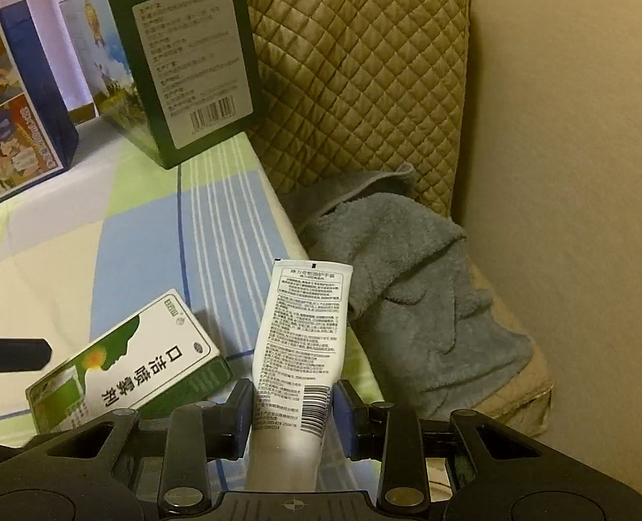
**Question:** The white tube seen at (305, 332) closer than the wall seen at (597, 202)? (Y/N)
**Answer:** Y.

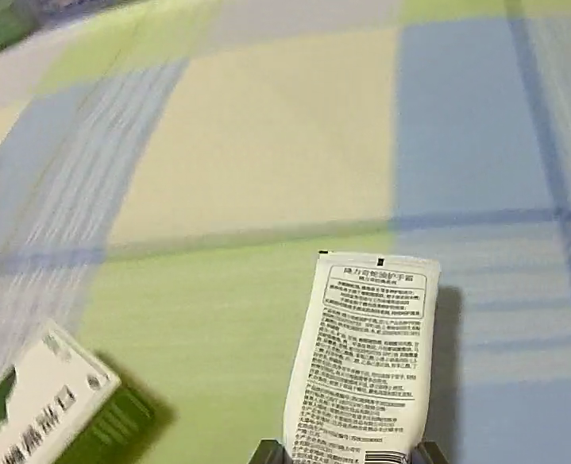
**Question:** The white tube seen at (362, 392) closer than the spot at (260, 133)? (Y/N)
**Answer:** Y.

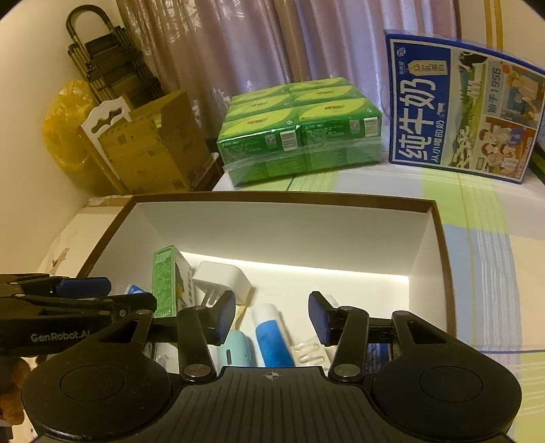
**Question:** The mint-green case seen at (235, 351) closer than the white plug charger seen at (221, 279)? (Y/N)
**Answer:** Y.

